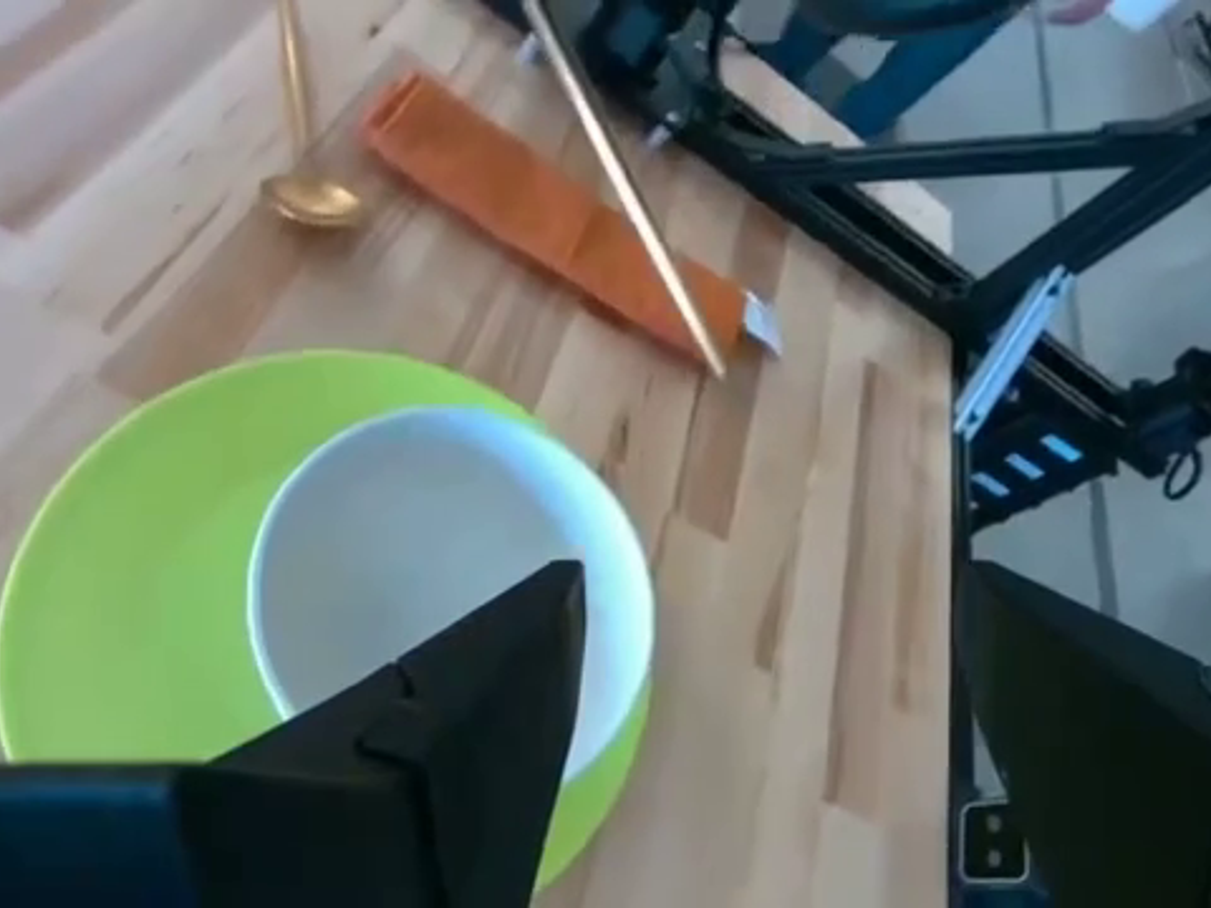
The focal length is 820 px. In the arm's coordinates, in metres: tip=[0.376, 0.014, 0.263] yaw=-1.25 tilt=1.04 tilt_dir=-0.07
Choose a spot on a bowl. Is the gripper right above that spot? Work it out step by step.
Bowl: pixel (415, 578)
Where the gripper would land: (346, 844)
Gap right in the picture ≈ 0.001 m
Gap up in the picture ≈ 0.100 m
Picture right, in the arm's axes = (cos(yaw), sin(yaw)) = (cos(-1.25), sin(-1.25)) = (0.315, -0.949)
Picture up, in the arm's axes = (-sin(yaw), cos(yaw)) = (0.949, 0.315)
Move = gap right × picture right + gap up × picture up = 0.001 × (0.315, -0.949) + 0.100 × (0.949, 0.315) = (0.095, 0.031) m
Target = tip + move = (0.376, 0.014) + (0.095, 0.031) = (0.471, 0.045) m
Distance to move = √(0.095² + 0.031²) = 0.100 m
Lined up (within 0.02 m)? 0.100 ≥ 0.02, so no
